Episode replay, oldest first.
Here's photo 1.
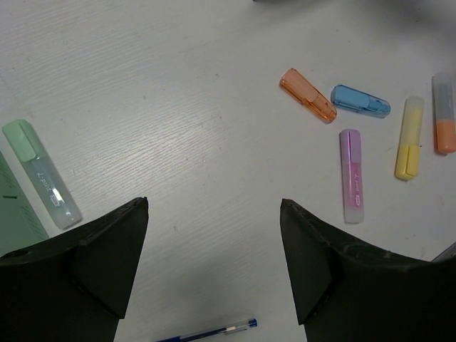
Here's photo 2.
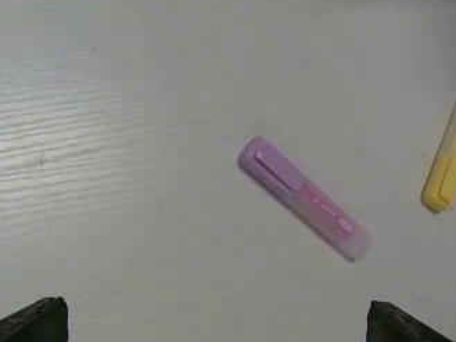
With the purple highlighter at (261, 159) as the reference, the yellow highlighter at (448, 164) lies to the right in the picture.
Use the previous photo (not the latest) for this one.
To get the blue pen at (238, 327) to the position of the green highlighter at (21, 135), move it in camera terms 216 millimetres to the left, 206 millimetres up and 30 millimetres back.
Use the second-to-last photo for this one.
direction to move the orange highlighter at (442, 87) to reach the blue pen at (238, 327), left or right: left
